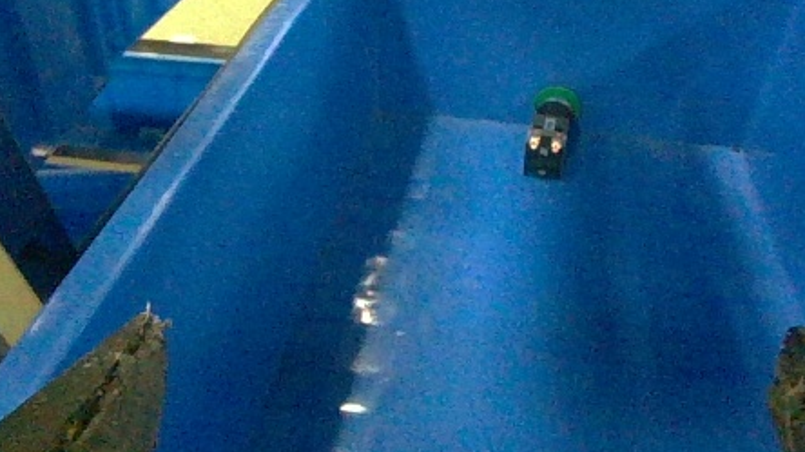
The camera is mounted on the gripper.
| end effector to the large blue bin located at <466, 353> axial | 25.2 cm |
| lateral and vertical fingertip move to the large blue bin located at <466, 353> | right: 2.7 cm, down: 24.1 cm |
